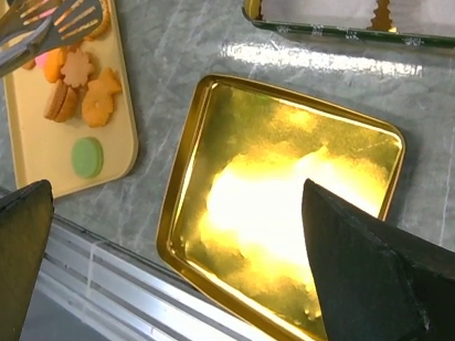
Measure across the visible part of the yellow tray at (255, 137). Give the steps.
True size ≈ 17.9 cm
Opposite edges: (235, 312), (310, 97)
Size in pixels = √((310 − 235)² + (312 − 97)²) = 228 px
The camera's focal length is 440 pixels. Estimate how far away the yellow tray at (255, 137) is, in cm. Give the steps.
Depth = focal length × true size / size in pixels = 440 × 17.9 / 228 = 34.5 cm
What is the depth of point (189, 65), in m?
0.395
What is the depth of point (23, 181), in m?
0.552
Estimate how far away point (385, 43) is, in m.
0.255
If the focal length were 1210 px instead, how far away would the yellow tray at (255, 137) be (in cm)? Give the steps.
Depth = focal length × true size / size in pixels = 1210 × 17.9 / 228 = 95.0 cm
